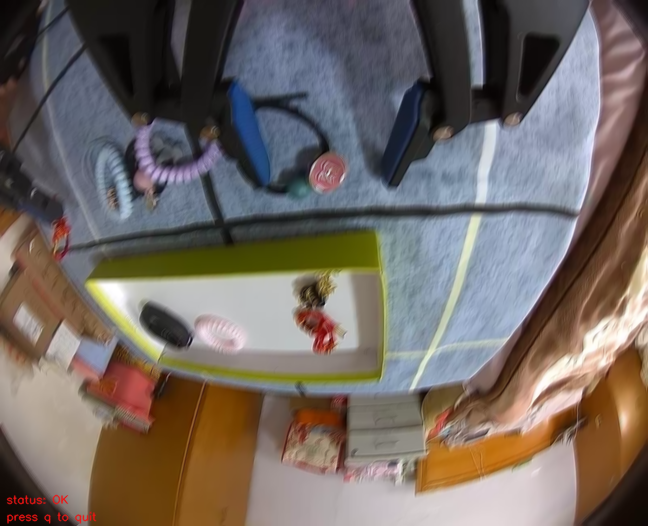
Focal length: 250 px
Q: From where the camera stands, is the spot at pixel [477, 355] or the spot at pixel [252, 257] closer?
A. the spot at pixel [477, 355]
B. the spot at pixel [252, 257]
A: B.
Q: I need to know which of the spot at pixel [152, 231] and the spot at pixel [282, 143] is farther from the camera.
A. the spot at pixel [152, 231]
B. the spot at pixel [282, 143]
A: A.
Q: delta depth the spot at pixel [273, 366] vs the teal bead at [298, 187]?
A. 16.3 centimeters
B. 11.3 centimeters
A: B.
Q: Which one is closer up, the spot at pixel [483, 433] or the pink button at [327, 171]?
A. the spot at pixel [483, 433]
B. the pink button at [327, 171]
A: B.
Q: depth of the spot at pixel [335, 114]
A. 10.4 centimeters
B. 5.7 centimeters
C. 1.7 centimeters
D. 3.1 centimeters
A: A.
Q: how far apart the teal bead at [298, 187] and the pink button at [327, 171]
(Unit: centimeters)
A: 1.6 centimeters.
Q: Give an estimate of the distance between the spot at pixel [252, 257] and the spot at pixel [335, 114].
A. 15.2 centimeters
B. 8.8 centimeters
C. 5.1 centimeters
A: B.
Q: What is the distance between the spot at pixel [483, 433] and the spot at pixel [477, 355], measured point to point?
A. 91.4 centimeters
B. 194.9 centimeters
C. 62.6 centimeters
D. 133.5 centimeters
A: D.
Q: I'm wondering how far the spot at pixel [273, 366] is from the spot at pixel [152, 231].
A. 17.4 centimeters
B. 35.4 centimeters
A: A.
